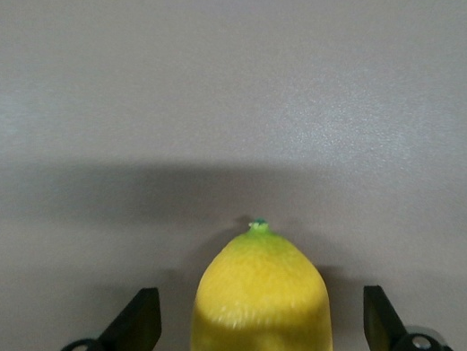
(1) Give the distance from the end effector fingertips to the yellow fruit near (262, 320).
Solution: 4.0 centimeters.
